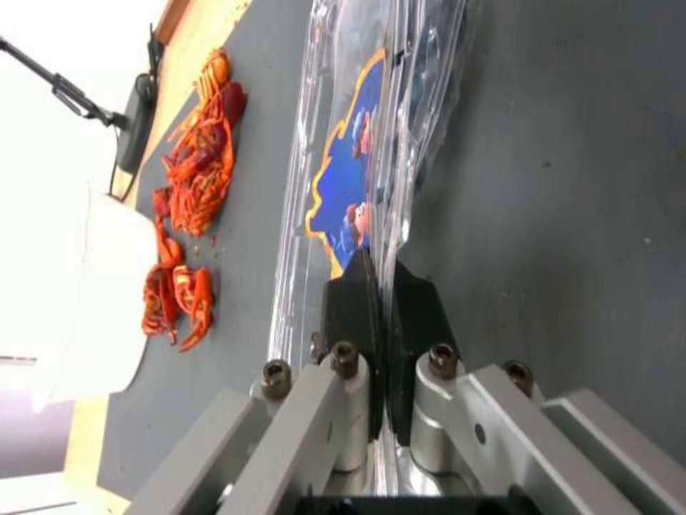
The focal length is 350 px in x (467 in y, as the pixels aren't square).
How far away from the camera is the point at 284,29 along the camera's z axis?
0.314 meters

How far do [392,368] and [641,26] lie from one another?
4.93 inches

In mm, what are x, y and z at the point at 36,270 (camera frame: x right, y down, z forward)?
(-883, 17, 980)

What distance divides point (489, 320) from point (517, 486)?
3.15 inches

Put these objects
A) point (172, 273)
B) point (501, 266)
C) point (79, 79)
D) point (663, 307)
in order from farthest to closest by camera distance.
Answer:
point (79, 79)
point (172, 273)
point (501, 266)
point (663, 307)

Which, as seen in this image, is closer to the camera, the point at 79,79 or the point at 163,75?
the point at 163,75

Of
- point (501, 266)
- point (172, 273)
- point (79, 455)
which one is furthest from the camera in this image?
point (79, 455)

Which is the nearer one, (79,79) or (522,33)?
(522,33)

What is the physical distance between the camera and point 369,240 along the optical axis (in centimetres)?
13.0

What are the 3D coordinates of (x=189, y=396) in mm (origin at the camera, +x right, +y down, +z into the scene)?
(-148, 96, 329)

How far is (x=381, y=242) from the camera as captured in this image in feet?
0.408

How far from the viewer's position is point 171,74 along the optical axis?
1.913ft

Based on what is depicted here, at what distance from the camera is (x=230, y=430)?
0.072 meters

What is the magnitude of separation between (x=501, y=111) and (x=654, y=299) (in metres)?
0.078

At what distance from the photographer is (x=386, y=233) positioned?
123 millimetres

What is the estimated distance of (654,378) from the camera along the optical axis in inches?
4.07

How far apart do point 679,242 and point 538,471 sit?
8.6 cm

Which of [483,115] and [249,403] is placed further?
[483,115]

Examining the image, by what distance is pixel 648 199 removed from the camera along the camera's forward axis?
11.1 cm

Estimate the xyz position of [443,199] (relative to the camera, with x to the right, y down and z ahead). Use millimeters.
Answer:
(47, -22, 165)

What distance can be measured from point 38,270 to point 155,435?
3.001 feet

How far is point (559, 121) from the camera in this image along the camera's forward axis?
0.436 feet
